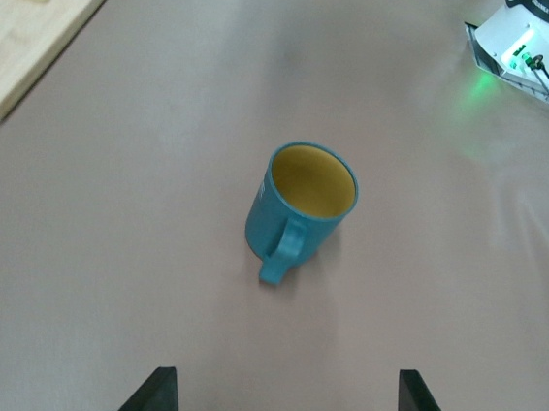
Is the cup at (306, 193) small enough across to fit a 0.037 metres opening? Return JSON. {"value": false}
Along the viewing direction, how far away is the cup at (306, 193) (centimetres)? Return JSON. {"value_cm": 36.7}
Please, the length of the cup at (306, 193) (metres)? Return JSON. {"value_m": 0.118}
